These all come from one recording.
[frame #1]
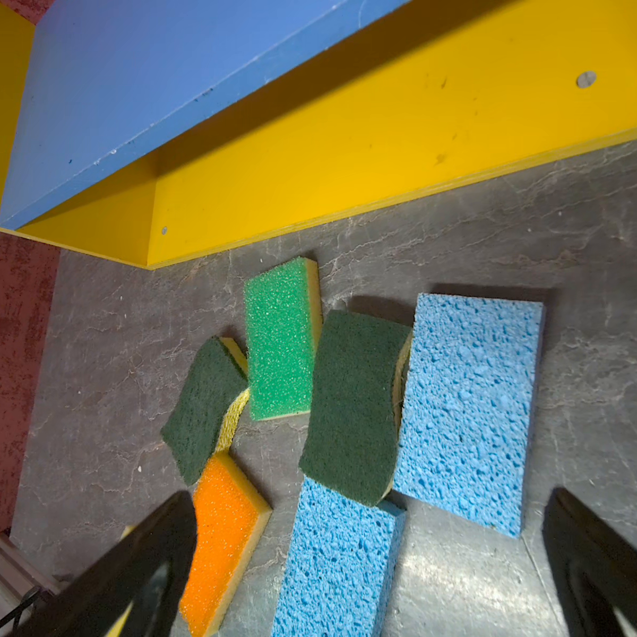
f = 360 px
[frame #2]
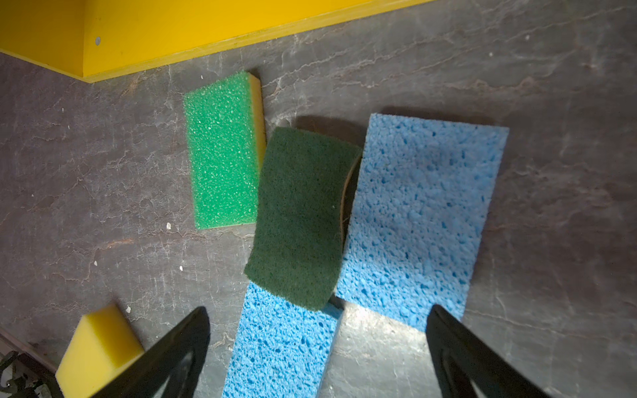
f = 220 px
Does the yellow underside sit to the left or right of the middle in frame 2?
left
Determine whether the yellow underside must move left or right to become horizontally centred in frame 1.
left
